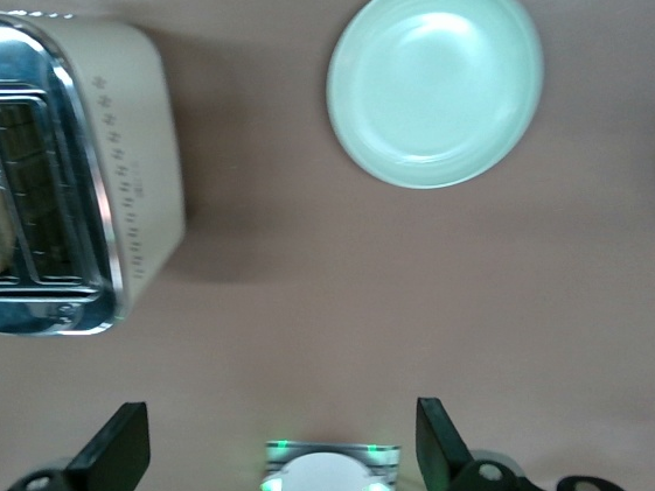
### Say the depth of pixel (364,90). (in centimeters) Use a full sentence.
The distance from the camera to pixel (364,90) is 45.1 cm.

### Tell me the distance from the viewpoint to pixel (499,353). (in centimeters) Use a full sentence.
The estimated depth of pixel (499,353) from the camera is 60.0 cm.

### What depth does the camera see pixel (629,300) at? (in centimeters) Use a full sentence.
In this image, the depth of pixel (629,300) is roughly 56.3 cm.

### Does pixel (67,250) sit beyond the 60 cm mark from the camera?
No.

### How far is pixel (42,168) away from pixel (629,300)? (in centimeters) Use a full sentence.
distance from pixel (42,168) to pixel (629,300) is roughly 64.5 cm

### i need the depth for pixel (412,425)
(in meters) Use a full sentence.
Pixel (412,425) lies at roughly 0.657 m from the camera.

